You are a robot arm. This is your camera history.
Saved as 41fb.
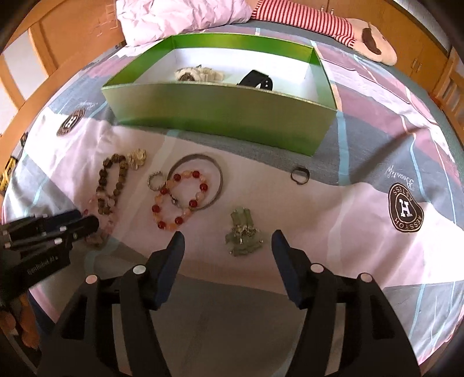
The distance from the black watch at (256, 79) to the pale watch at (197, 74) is 10 cm.
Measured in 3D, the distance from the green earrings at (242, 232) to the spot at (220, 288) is 5 cm.
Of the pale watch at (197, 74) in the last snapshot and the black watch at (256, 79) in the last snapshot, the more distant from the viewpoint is the pale watch.
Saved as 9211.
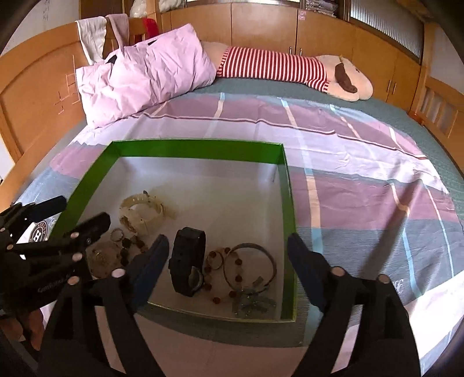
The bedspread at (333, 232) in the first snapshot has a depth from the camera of 15 cm.
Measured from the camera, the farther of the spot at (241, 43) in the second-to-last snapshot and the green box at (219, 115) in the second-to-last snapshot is the spot at (241, 43) in the second-to-last snapshot.
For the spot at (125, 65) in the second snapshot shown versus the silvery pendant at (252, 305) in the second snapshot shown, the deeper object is the spot at (125, 65) in the second snapshot shown.
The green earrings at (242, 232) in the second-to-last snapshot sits 15 cm from the camera.
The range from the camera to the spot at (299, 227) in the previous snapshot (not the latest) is 16 cm.
